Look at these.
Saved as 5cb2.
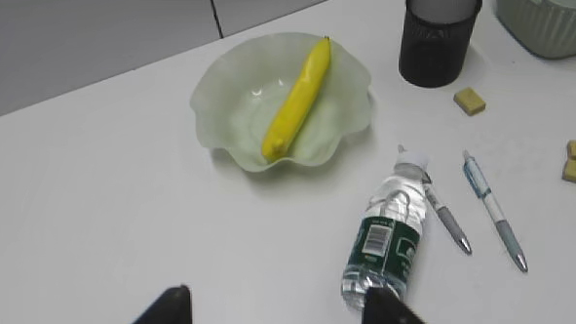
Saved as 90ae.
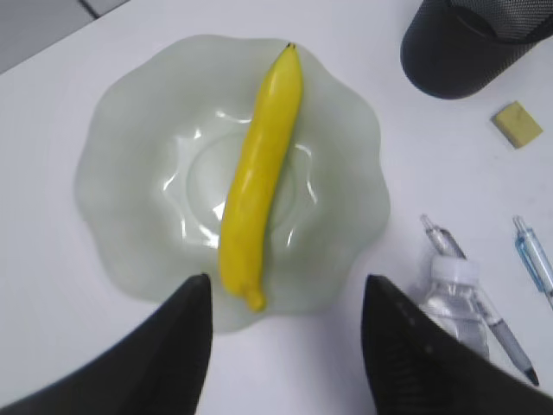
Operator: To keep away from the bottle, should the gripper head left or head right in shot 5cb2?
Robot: left
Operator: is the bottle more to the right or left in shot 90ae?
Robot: right
